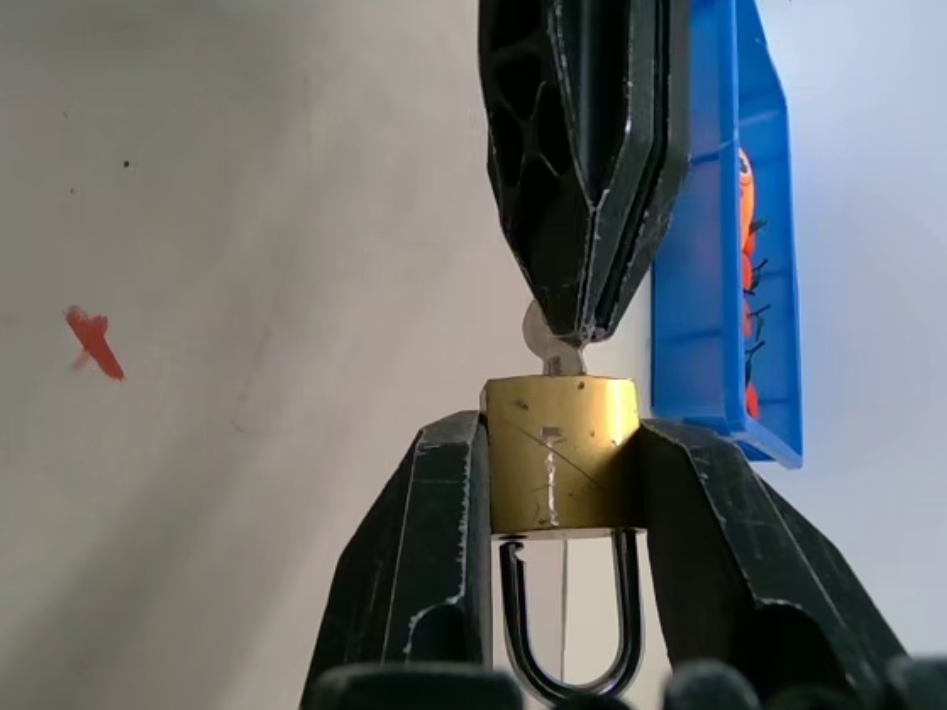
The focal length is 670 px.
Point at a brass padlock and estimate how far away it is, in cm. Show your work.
Location: (561, 448)
Edges: (558, 375), (568, 529)
Span in the image = sqrt((568 - 558)**2 + (529 - 375)**2) = 154 px
Real span ~ 2.3 cm
Distance from the camera = focal length * real span / span in the image = 670 * 2.3 / 154 = 10.0 cm
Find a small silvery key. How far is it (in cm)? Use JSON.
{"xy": [551, 338], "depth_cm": 10.9}
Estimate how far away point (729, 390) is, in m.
0.411
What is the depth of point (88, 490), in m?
0.135
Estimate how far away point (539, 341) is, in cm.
11.1
